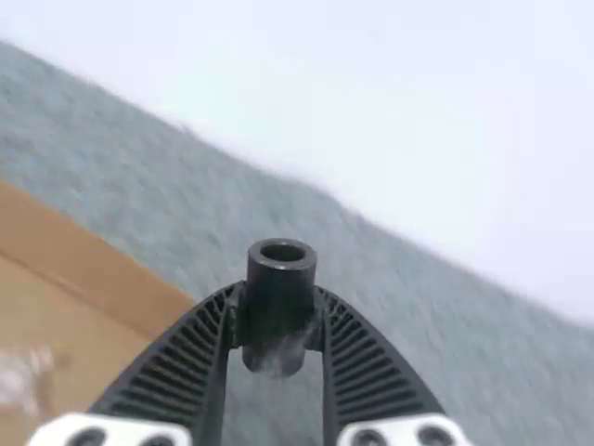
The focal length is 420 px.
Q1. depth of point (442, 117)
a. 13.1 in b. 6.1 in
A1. a.

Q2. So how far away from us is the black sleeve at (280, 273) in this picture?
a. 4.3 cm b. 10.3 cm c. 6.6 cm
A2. b.

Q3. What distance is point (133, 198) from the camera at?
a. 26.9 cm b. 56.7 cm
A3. a.

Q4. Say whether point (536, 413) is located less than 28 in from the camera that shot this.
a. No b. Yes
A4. b.

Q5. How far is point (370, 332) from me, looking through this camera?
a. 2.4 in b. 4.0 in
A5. b.

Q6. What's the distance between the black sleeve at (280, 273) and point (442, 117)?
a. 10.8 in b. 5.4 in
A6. a.

